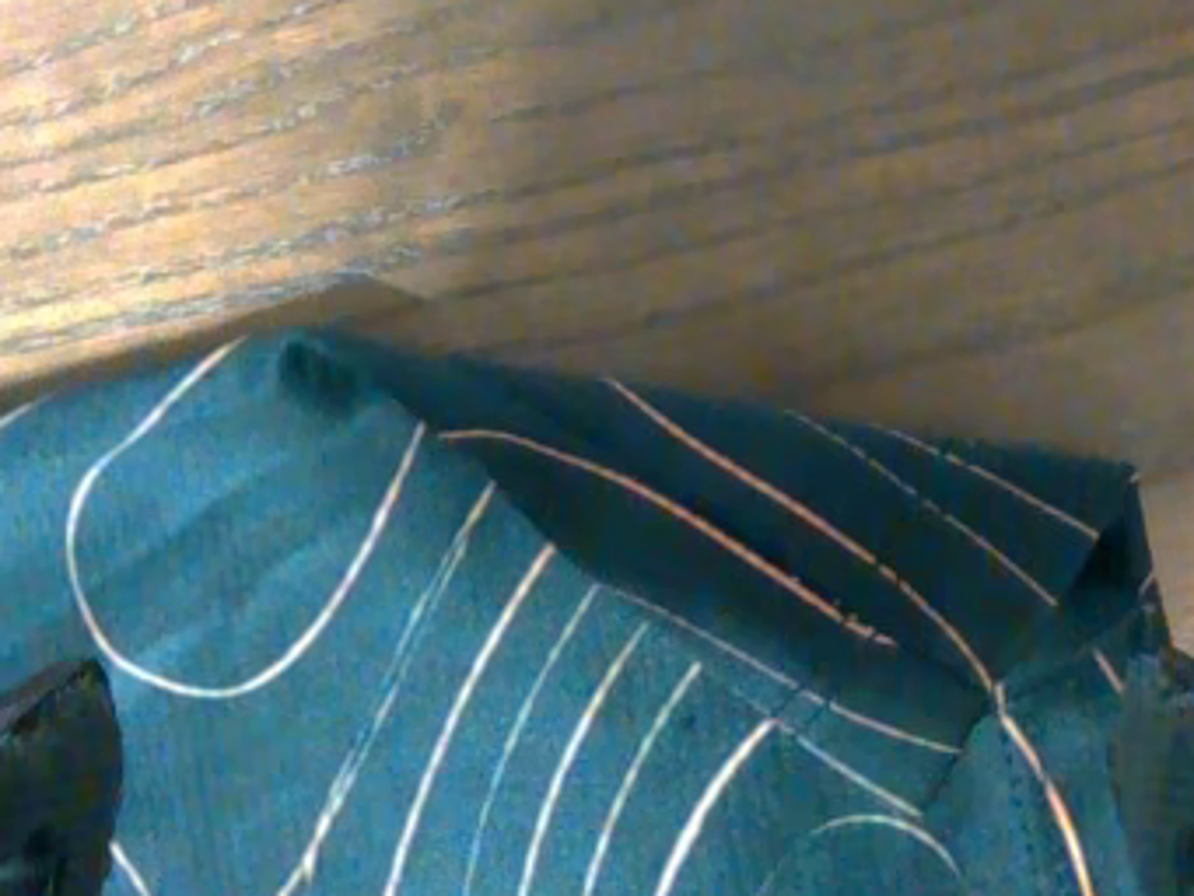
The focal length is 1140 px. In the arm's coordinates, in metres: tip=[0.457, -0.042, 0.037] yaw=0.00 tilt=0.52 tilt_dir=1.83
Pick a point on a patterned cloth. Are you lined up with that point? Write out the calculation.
Patterned cloth: at (621, 670)
Going straight down, the gripper lands at: (658, 646)
Error right in the picture ≈ -0.004 m
Error up in the picture ≈ -0.003 m
Picture right, in the arm's axes = (cos(yaw), sin(yaw)) = (cos(0.00), sin(0.00)) = (1.000, 0.000)
Picture up, in the arm's axes = (-sin(yaw), cos(yaw)) = (0.000, 1.000)
Move = error right × picture right + error up × picture up = -0.004 × (1.000, 0.000) + (-0.003) × (0.000, 1.000) = (-0.004, -0.003) m
New position = tip + move = (0.457, -0.042) + (-0.004, -0.003) = (0.453, -0.045) m
Distance to move = √((-0.004)² + (-0.003)²) = 0.005 m
Lined up (within 0.02 m)? 0.005 < 0.02, so yes
